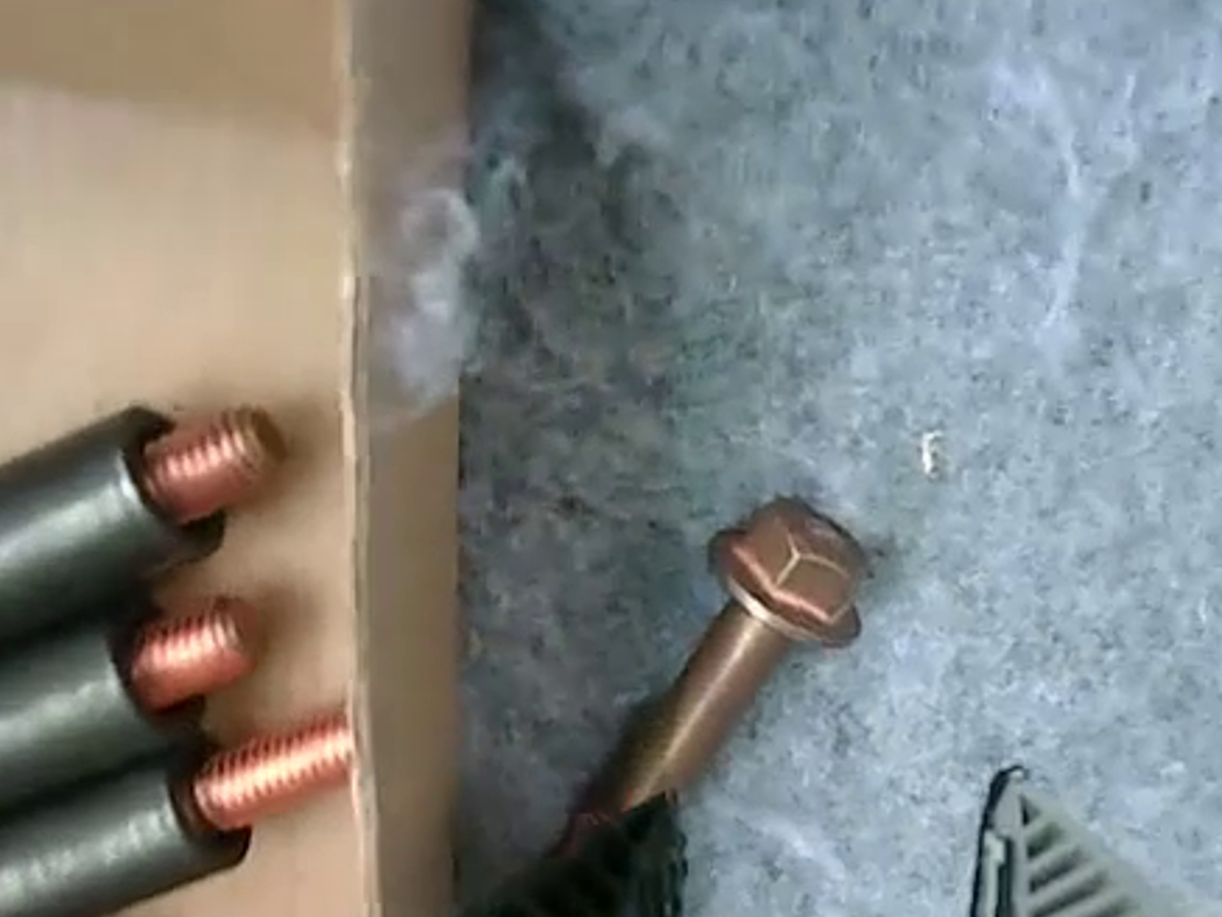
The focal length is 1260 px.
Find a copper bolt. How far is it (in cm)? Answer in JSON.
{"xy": [205, 468], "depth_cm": 13.6}
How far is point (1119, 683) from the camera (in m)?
0.168
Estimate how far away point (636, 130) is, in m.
0.136
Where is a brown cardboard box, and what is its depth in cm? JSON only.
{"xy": [135, 171], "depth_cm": 13.3}
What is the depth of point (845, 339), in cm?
14.6
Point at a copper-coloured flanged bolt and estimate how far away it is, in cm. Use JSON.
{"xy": [789, 566], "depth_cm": 14.4}
